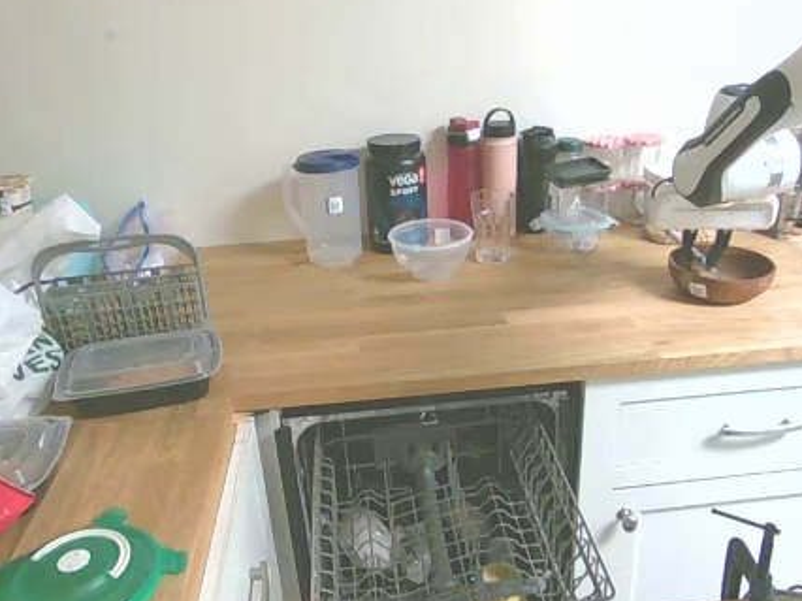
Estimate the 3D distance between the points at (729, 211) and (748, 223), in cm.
4.2
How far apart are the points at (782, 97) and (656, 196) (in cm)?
35.9
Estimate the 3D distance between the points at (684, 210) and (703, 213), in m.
0.032
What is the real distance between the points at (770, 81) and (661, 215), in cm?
37.0
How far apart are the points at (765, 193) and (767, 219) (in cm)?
18.3
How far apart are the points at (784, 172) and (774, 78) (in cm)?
19.6
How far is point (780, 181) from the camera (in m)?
1.052
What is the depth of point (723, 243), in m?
1.278
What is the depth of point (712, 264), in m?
1.310
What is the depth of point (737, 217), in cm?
123.2
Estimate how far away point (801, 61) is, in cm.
87.7
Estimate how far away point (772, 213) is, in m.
1.217
